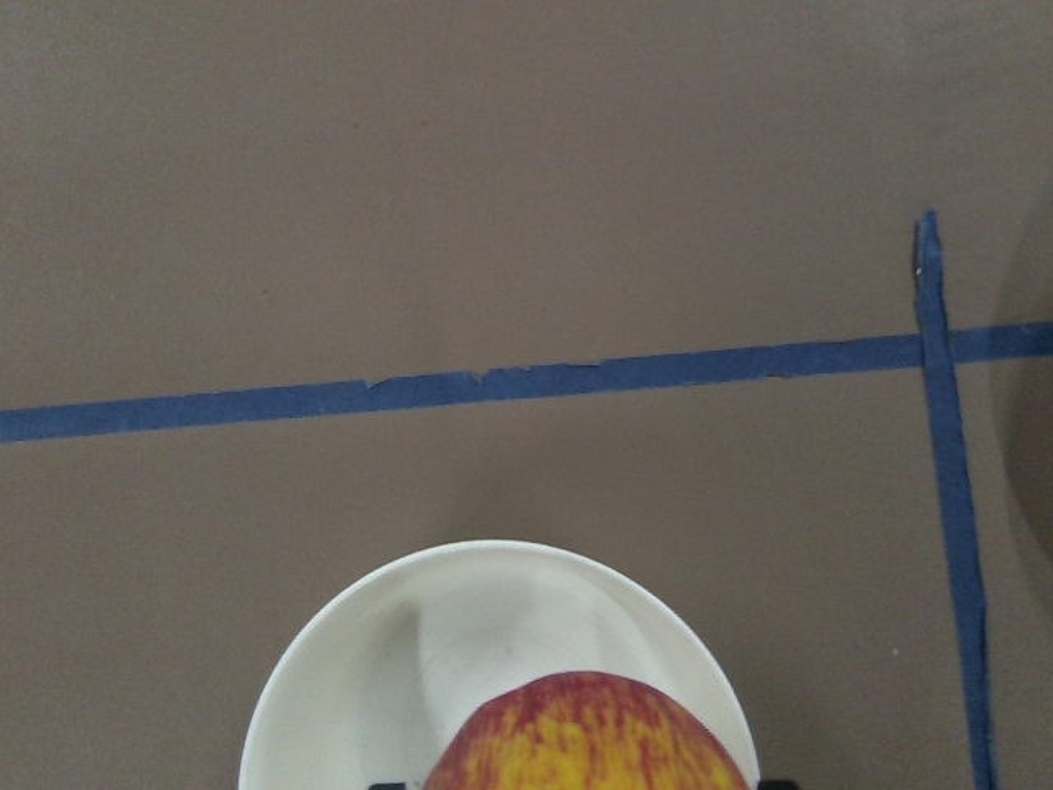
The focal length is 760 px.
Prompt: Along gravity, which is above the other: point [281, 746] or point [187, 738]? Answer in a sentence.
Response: The one that's higher is point [281, 746].

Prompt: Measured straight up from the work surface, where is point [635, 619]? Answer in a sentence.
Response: Point [635, 619] is 17 millimeters above the work surface.

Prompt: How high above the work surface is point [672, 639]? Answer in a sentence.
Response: Point [672, 639] is 23 millimeters above the work surface.

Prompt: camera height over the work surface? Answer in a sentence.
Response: The lens's height over the work surface is 224 millimeters.

